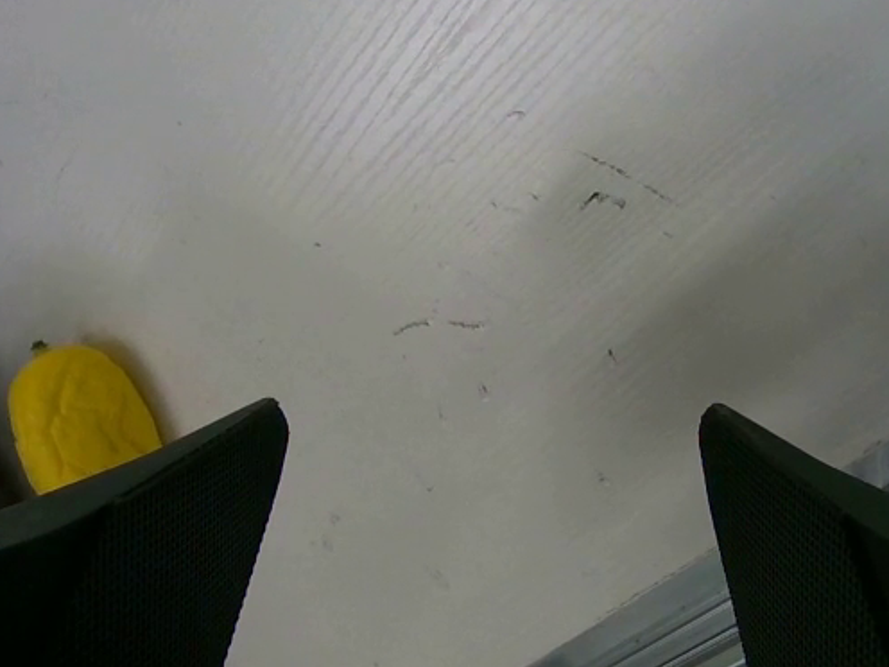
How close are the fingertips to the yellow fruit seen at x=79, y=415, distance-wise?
roughly 0.222 m

